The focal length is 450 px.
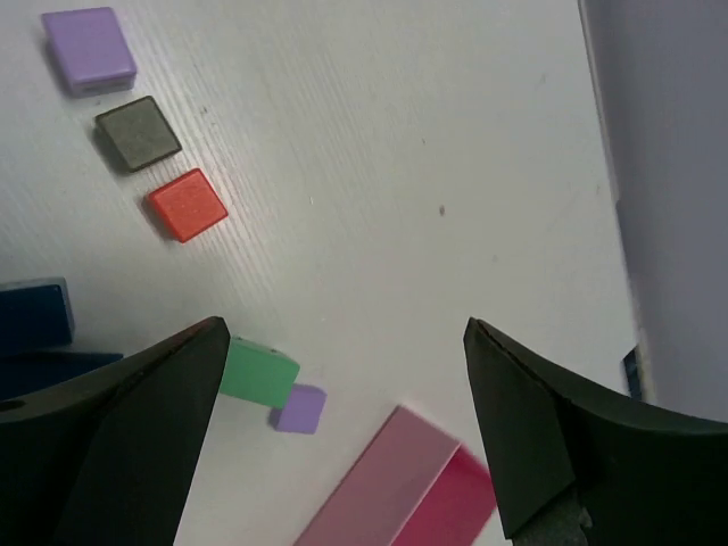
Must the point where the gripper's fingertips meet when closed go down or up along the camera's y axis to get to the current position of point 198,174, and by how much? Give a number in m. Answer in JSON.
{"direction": "up", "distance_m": 0.072}

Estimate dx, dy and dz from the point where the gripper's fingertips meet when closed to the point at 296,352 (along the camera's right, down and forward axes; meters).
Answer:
(-0.040, 0.033, 0.157)

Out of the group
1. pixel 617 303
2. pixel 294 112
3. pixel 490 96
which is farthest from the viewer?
pixel 617 303

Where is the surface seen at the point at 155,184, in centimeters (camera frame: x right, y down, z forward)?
(-11.7, -5.3, 24.9)

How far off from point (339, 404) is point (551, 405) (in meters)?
0.260

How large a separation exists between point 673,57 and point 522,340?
0.285 metres

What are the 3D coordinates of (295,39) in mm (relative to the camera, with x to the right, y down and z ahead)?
(-43, -151, 277)

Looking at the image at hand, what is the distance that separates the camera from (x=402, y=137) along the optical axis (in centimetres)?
32.6

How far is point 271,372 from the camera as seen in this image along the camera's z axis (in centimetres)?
26.7

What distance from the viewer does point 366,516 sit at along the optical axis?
1.000 ft

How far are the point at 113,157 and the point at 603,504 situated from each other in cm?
26.0

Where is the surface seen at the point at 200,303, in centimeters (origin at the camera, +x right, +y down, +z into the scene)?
(-9.9, 1.4, 27.0)

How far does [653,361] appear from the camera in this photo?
0.565 meters

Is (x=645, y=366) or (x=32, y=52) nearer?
(x=32, y=52)

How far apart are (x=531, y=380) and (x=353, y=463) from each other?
11.02 inches

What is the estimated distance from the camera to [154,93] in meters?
0.242

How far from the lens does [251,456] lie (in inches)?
11.81

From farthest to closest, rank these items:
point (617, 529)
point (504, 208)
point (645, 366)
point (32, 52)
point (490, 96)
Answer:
point (645, 366) → point (504, 208) → point (490, 96) → point (32, 52) → point (617, 529)

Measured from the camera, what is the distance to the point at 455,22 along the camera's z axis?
335 mm

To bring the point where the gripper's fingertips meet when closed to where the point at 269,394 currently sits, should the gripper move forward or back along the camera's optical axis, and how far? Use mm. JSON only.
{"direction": "forward", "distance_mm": 118}

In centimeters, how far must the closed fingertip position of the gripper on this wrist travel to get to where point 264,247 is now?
15.2

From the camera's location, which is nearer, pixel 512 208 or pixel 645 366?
pixel 512 208

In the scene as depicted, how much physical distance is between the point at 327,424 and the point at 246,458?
6.1cm

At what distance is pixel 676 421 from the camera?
6.8 centimetres

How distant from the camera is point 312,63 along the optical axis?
0.284 metres

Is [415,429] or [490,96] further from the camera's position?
[490,96]

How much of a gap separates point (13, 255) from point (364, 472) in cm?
26.0
